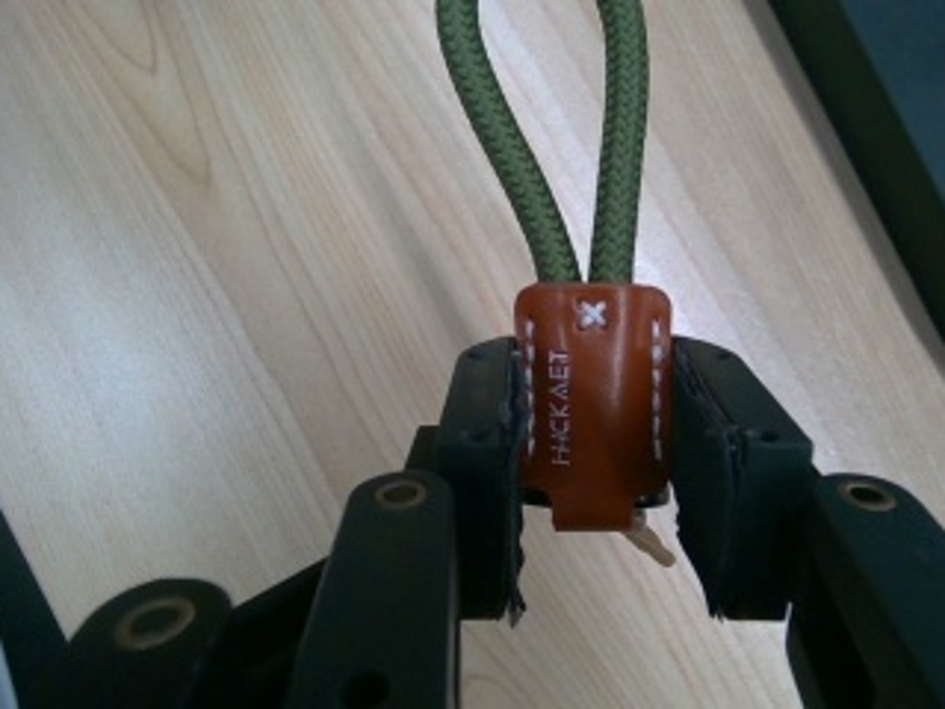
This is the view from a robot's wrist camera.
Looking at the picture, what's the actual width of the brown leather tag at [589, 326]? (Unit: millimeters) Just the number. 18
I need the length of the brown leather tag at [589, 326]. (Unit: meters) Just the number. 0.032
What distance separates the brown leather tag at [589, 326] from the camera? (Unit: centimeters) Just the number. 8.2
